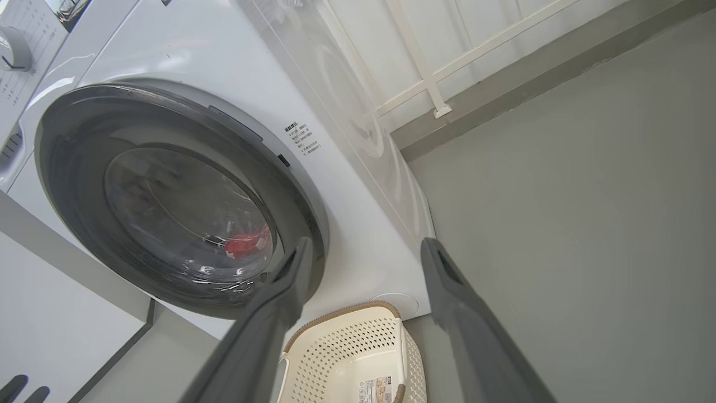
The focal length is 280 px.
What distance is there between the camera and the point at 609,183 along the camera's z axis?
566 millimetres

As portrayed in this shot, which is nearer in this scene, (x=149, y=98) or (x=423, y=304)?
(x=149, y=98)

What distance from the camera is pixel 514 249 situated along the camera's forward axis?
59.0 cm

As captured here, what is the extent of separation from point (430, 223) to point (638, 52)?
879 millimetres

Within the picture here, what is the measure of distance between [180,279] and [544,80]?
1251 mm

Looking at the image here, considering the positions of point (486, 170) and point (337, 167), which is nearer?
point (337, 167)

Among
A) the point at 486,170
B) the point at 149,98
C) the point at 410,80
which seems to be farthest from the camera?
the point at 410,80

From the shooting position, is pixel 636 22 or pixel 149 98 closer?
pixel 149 98

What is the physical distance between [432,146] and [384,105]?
0.871ft

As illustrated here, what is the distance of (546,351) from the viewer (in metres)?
0.43

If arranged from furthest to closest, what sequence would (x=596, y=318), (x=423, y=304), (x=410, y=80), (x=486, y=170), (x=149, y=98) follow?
(x=410, y=80) → (x=486, y=170) → (x=423, y=304) → (x=596, y=318) → (x=149, y=98)

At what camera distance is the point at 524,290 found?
1.693ft

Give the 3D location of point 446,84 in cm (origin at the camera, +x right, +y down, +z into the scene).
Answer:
(38.7, -50.3, 118.0)

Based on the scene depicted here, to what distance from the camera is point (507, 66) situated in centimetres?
112.2

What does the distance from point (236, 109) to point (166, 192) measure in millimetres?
276

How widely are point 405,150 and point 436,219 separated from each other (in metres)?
0.41

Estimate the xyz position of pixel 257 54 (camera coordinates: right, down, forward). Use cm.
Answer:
(-11.9, -17.3, 32.0)

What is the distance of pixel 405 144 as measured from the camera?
1.12 meters

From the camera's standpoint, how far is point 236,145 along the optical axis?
1.087 feet

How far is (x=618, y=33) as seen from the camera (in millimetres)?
853

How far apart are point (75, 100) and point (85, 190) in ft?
0.59

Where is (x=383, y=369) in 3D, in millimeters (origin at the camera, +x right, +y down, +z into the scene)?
(54, 355, 567)

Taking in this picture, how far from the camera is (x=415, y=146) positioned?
1107 millimetres
